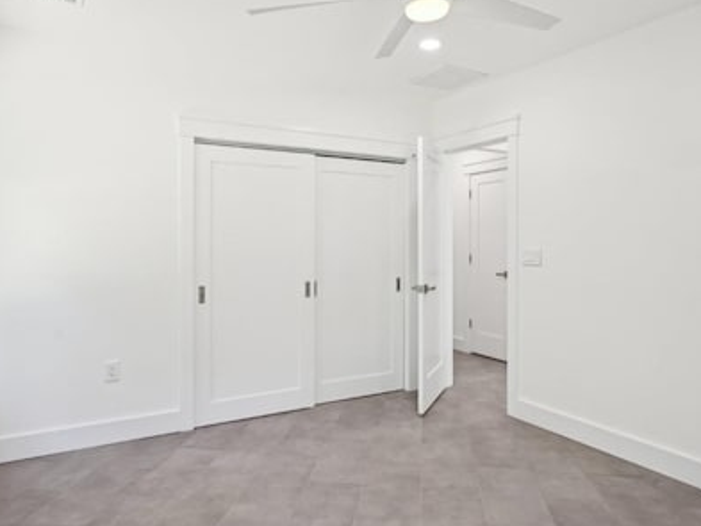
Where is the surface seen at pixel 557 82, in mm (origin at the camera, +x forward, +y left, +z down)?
(3237, -1423, -1243)

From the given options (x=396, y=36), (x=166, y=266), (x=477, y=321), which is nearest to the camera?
(x=396, y=36)

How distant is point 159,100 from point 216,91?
39cm

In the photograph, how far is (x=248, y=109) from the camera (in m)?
3.48

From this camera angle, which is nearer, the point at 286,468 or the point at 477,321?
the point at 286,468

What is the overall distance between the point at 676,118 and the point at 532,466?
6.97 ft

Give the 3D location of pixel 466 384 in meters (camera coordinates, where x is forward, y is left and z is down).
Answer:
(4.47, -1.07, 1.10)

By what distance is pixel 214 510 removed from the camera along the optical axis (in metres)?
2.39

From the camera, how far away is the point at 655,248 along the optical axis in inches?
108

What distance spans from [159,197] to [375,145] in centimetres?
177

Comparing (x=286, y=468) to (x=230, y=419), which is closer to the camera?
(x=286, y=468)

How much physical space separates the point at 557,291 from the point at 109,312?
2.98 metres

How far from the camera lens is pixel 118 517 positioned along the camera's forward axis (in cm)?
233

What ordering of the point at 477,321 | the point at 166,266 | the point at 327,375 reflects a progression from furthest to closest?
the point at 477,321 → the point at 327,375 → the point at 166,266

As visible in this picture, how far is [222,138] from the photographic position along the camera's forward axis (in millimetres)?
3389

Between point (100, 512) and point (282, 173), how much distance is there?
2388 millimetres

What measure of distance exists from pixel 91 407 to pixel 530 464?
272 centimetres

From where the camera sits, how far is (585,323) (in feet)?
10.3

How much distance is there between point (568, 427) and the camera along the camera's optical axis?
10.7 ft

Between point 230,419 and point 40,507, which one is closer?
point 40,507

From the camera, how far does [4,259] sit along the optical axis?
2.85 meters

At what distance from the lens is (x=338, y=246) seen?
3969mm

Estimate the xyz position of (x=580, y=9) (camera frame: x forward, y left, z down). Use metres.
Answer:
(2.54, -1.25, -1.38)
